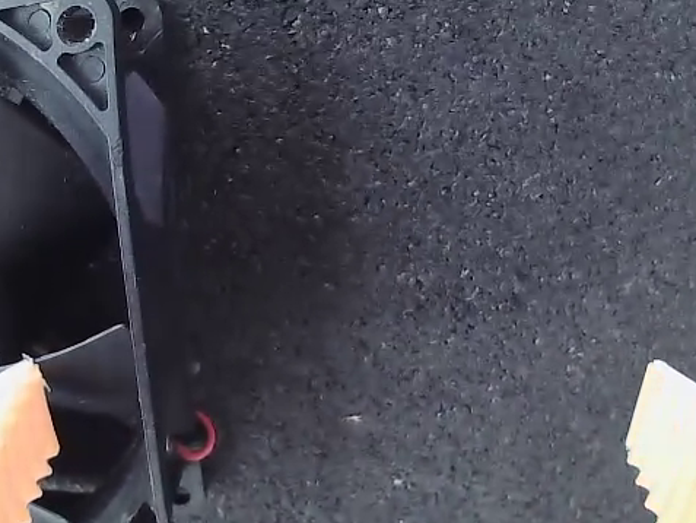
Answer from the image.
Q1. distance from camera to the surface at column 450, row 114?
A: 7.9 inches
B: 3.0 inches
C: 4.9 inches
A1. C

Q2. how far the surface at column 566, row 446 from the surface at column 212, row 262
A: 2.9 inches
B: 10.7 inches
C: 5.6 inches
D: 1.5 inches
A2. A

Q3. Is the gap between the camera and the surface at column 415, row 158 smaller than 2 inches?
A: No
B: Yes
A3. A

